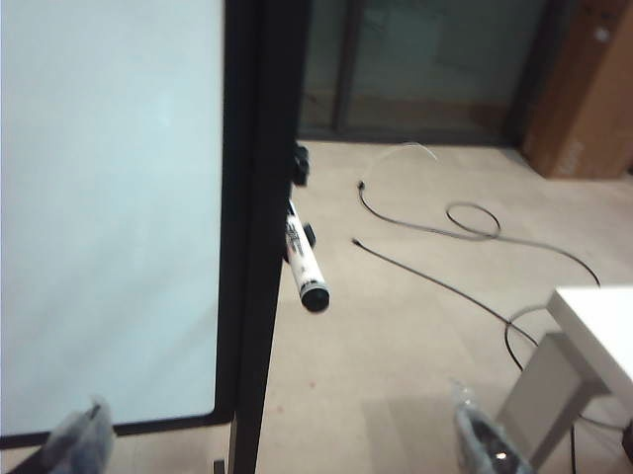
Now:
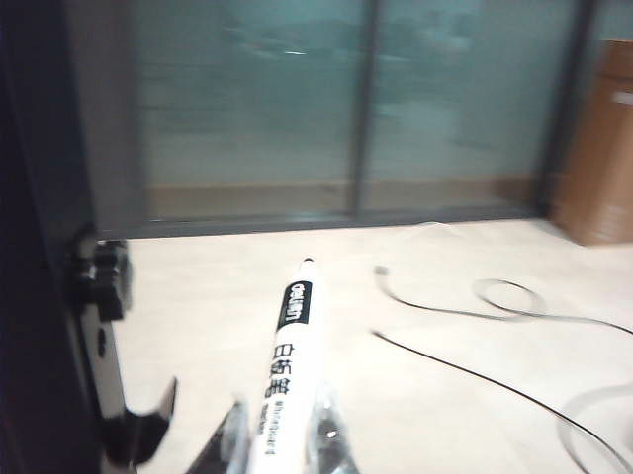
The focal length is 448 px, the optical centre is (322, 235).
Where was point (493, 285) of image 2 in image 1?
[460, 207]
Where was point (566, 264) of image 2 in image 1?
[528, 193]
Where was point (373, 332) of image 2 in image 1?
[352, 240]
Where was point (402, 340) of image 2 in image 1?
[377, 249]
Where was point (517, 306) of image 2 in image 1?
[480, 228]
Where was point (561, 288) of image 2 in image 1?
[520, 215]
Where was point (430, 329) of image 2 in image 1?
[402, 242]
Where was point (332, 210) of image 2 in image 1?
[318, 123]
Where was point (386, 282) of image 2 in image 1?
[366, 197]
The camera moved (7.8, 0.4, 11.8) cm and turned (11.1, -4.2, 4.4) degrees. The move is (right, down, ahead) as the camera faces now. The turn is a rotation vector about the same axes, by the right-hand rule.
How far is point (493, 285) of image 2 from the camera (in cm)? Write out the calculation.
Same point in image 1: (460, 207)
Lens distortion: small
Corrected for the turn = (460, 207) rotated by (-11.1, 4.2, -4.4) degrees = (498, 282)
Shift in x = 498 - 493 = 5 px, too small to triangulate
Depth ~ 200.4 cm
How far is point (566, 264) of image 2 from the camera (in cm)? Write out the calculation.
Same point in image 1: (528, 193)
Lens distortion: small
Corrected for the turn = (528, 193) rotated by (-11.1, 4.2, -4.4) degrees = (568, 263)
Shift in x = 568 - 566 = 2 px, too small to triangulate
Depth ~ 226.4 cm
